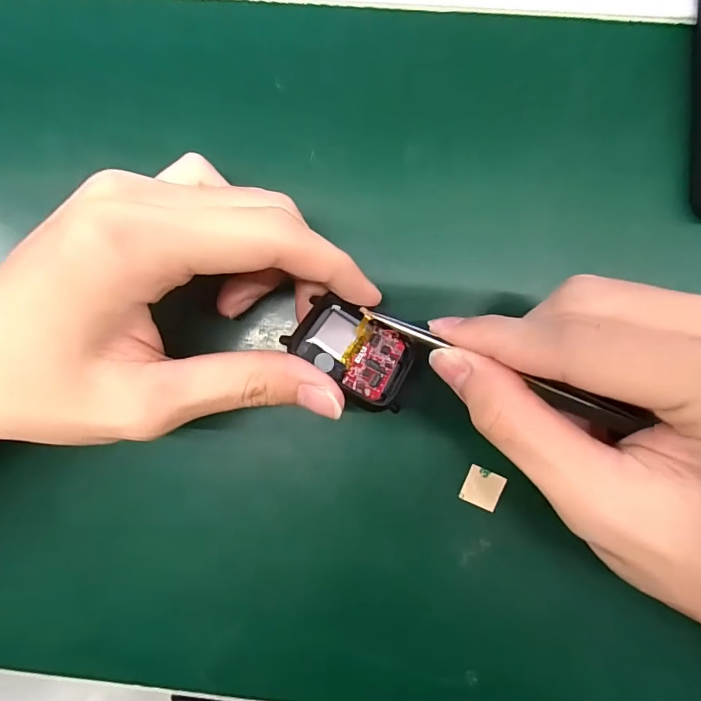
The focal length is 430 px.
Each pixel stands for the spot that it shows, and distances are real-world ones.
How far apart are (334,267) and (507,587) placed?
15.0 cm

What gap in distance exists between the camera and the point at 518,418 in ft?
0.439

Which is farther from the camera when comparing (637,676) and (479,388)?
(637,676)

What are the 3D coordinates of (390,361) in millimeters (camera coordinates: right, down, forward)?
(15, 4, 164)

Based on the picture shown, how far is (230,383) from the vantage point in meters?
0.141

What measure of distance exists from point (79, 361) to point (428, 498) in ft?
0.452

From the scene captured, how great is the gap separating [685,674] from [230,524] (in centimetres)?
19.2

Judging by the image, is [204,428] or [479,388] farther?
[204,428]

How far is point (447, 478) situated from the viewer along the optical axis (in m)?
0.183

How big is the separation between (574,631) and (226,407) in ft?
0.557

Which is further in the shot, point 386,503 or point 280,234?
point 386,503

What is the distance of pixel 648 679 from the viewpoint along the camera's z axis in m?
0.176

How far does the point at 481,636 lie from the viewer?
181 millimetres

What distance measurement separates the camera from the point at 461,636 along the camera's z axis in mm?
181

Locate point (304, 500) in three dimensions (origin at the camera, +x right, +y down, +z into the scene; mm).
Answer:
(-20, 65, 187)

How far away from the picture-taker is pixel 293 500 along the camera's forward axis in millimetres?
188

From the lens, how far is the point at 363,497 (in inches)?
7.26

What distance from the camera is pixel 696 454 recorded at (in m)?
0.114

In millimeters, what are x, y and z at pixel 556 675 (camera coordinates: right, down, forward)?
(87, 137, 183)

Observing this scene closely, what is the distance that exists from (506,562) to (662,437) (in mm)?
90

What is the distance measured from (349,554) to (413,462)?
0.155 feet
